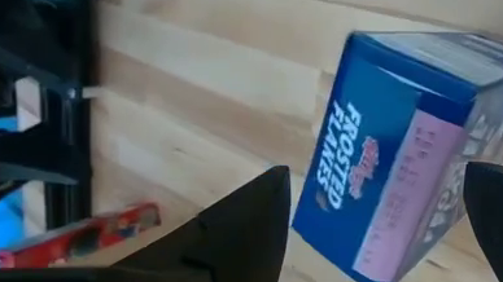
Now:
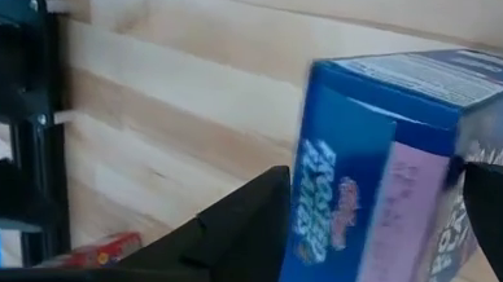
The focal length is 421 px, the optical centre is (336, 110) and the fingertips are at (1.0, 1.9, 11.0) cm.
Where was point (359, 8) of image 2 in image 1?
out of view
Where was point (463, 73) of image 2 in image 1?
[474, 55]
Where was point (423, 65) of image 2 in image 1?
[440, 45]
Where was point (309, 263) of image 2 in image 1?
[325, 209]
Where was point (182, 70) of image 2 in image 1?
[203, 50]
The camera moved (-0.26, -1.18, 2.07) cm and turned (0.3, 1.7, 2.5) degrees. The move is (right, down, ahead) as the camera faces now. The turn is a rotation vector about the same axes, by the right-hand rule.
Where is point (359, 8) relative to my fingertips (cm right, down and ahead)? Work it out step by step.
Match in image 1: out of view, so can't triangulate
Depth by eye ~ 23.6 cm
Right of the camera = (x - centre x) * depth / focal length = (359 - 336) * 23.6 / 421 = 1.3 cm
Down from the camera = (y - centre y) * depth / focal length = (8 - 110) * 23.6 / 421 = -5.7 cm
From the fingertips = (right, down, depth) - fingertips = (1.3, -5.7, 23.6) - (1.0, 1.9, 11.0) = (0.3, -7.6, 12.6) cm
Is that point where the fingertips would close? no
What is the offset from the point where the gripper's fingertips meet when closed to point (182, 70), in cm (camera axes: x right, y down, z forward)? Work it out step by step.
Match in image 1: (203, 50)
Lens distortion: small
With the camera's turn undone = (203, 50) rotated by (-0.3, -1.7, -2.5) degrees = (187, 58)
Shift in y = 58 - 70 = -12 px
Pixels from centre = 58 - 110 = -52 px
Depth = (focal length * move down - pixels from centre * move ahead) / shift = (421 * (-1.18) - (-52) * 2.07) / (-12) = (-496.78 - (-107.64)) / (-12) = -389.14 / (-12) = 32.4 cm
Right of the camera = (x - centre x) * depth / focal length = (182 - 336) * 32.4 / 421 = -11.9 cm
Down from the camera = (y - centre y) * depth / focal length = (70 - 110) * 32.4 / 421 = -3.1 cm
From the fingertips = (right, down, depth) - fingertips = (-11.9, -3.1, 32.4) - (1.0, 1.9, 11.0) = (-12.9, -5.0, 21.4) cm
Is that point where the fingertips would close? no
